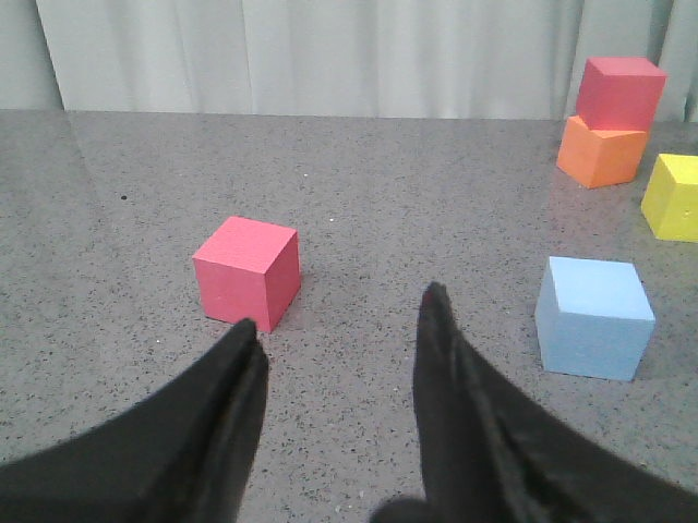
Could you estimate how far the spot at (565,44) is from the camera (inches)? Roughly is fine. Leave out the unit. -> 28
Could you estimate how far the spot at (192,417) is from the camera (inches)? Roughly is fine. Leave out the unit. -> 3
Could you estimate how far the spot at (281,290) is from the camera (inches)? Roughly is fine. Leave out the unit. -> 17
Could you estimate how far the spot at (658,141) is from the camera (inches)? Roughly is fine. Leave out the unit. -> 27
